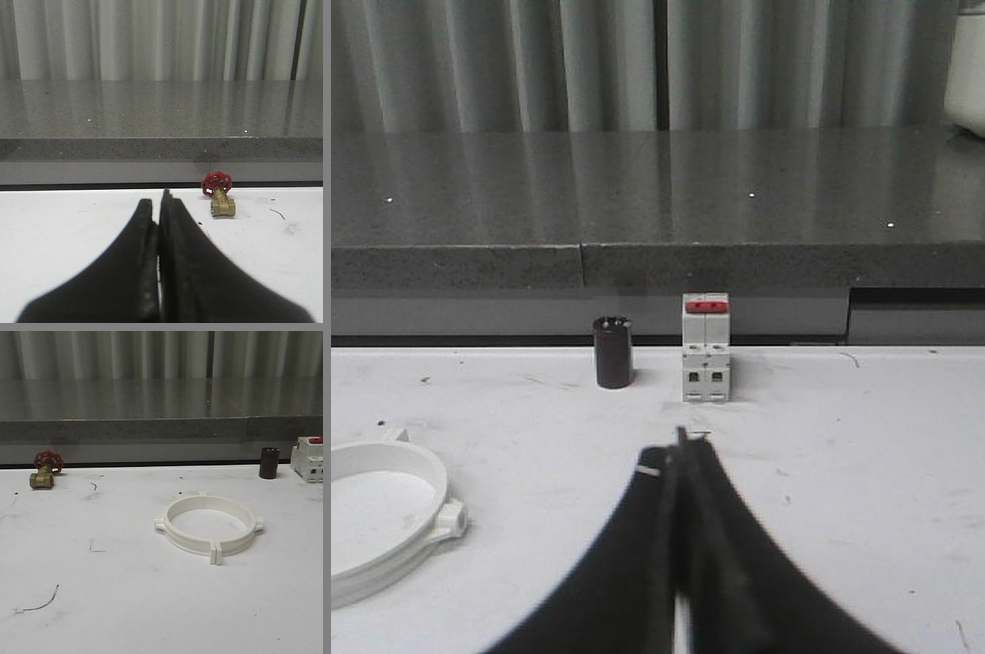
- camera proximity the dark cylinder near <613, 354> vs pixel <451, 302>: dark cylinder near <613, 354>
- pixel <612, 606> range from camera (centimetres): 7
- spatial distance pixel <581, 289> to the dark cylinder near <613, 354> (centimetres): 10
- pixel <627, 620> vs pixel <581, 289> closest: pixel <627, 620>
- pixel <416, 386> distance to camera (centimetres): 55
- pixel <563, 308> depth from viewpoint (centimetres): 60
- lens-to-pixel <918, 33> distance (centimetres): 109
